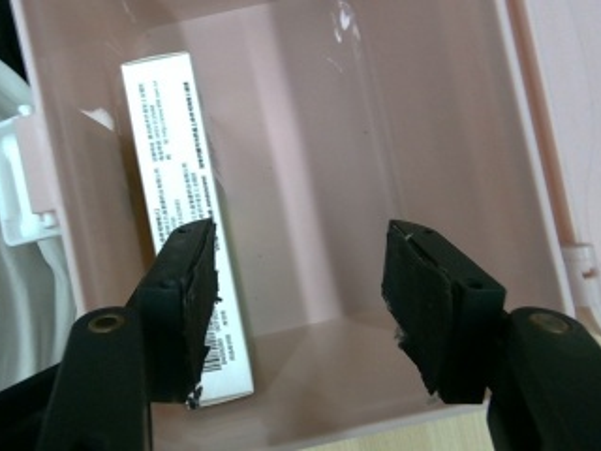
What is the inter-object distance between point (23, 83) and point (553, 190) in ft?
1.150

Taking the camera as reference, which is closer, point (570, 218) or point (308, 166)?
point (570, 218)

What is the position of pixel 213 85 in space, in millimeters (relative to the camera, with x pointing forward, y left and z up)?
(254, 56, 89)

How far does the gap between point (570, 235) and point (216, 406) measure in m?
0.141

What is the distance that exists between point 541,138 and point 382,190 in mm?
119

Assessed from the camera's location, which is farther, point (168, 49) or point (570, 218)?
point (168, 49)

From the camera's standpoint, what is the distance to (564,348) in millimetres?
65

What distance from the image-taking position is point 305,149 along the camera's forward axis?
0.260m

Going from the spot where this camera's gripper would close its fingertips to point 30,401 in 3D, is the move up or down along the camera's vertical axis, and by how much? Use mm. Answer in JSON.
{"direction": "down", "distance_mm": 21}

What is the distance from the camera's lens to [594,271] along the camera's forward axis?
0.448 feet

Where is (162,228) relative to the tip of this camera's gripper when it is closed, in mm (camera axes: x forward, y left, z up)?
(44, 53, 5)

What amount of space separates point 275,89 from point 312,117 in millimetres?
30

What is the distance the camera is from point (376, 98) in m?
0.264

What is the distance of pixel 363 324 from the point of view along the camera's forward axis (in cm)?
24.2

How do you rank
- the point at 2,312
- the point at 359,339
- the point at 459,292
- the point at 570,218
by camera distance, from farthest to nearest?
1. the point at 2,312
2. the point at 359,339
3. the point at 570,218
4. the point at 459,292

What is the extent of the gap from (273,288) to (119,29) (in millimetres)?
175

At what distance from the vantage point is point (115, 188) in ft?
0.538

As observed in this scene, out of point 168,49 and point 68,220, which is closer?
point 68,220

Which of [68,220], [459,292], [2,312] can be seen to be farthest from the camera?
[2,312]

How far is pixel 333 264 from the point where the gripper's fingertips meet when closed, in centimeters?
14.8

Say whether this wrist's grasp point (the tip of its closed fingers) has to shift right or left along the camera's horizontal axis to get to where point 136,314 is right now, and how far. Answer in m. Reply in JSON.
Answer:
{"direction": "left", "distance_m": 0.026}

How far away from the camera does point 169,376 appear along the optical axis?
0.074m

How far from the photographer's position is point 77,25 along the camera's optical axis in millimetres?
162

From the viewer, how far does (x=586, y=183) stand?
6.68 inches

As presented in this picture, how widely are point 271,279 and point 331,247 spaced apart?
0.140ft

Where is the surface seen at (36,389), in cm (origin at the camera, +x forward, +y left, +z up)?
(6.0, 4.1, -2.6)

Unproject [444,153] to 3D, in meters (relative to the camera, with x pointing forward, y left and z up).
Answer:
(0.190, -0.064, 0.033)
